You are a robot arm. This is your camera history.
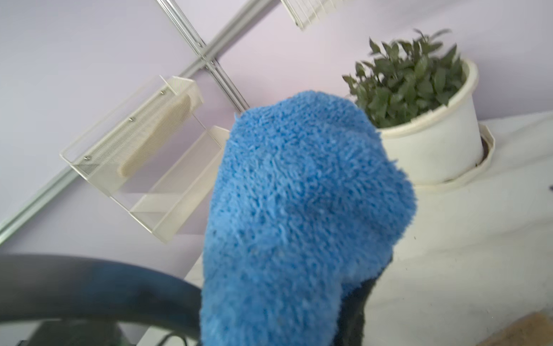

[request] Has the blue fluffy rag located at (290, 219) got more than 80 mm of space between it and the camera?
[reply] No.
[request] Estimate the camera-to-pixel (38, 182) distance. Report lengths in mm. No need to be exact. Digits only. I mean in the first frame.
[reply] 510
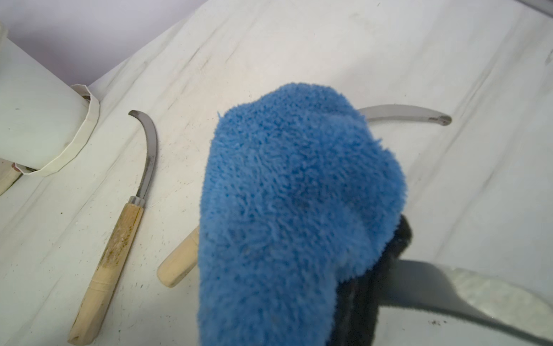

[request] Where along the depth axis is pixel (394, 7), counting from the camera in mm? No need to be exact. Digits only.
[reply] 283
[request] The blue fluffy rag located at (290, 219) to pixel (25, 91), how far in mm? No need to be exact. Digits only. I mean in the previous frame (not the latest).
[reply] 741
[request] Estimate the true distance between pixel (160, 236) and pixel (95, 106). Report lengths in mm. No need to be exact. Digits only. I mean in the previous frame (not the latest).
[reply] 356
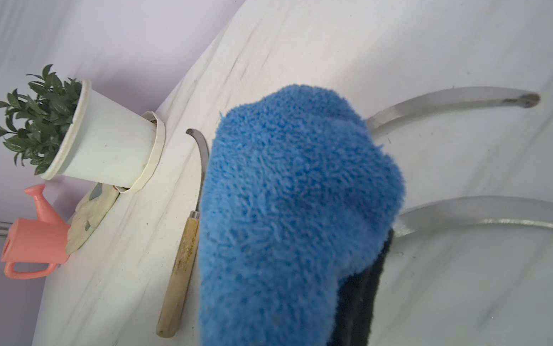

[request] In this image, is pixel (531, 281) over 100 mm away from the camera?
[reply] Yes.
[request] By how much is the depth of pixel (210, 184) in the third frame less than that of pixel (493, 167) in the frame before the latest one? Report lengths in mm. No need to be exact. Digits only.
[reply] 120
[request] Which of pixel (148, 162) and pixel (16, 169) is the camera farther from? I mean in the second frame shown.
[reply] pixel (16, 169)
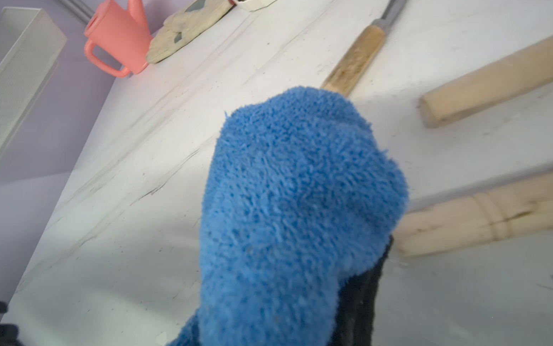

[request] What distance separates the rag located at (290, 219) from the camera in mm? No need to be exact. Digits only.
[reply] 59
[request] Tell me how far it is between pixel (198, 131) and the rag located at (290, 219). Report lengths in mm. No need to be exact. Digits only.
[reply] 294
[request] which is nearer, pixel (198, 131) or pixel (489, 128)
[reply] pixel (489, 128)
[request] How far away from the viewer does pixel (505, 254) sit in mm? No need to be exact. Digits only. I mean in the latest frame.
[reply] 135
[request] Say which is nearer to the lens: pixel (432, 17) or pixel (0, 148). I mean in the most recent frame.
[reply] pixel (432, 17)
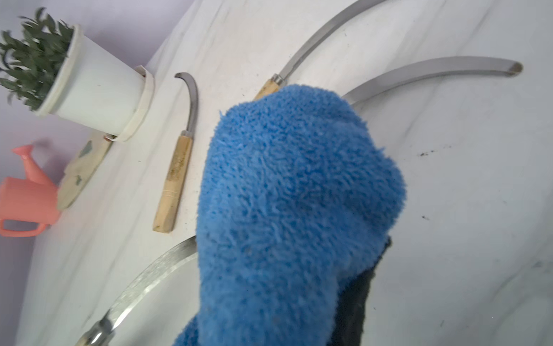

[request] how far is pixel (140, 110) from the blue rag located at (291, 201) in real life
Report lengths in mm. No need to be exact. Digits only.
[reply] 487
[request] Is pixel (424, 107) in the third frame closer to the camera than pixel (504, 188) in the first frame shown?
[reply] Yes.
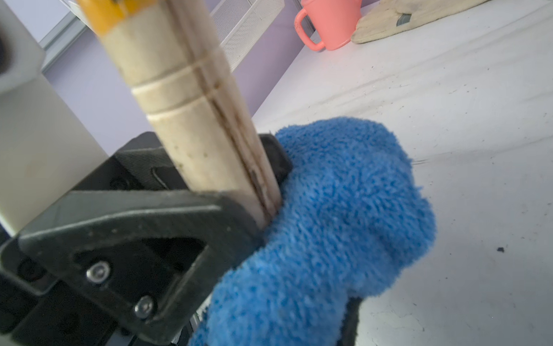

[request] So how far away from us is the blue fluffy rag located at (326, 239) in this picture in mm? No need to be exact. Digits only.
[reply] 58
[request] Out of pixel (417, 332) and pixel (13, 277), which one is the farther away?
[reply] pixel (417, 332)
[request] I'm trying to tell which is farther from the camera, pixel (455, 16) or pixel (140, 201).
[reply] pixel (455, 16)
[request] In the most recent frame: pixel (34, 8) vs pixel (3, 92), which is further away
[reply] pixel (34, 8)
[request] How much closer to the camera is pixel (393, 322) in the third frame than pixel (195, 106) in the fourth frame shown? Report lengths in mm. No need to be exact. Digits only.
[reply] 184
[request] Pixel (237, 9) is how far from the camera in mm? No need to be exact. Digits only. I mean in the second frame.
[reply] 379
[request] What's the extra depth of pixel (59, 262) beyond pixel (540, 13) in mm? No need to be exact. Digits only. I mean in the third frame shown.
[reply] 400
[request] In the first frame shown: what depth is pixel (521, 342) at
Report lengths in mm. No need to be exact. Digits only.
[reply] 237
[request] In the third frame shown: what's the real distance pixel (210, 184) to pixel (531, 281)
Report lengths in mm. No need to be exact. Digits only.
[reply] 181
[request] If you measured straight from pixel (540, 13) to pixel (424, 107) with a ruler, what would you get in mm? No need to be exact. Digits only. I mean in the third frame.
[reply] 86
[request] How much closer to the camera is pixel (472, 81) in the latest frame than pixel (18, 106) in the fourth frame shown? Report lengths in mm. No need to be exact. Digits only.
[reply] 107
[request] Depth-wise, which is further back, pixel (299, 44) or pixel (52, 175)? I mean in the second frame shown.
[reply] pixel (52, 175)
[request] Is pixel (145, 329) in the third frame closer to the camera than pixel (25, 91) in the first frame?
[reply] Yes.
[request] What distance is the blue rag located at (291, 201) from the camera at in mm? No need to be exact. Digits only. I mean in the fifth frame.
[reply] 63
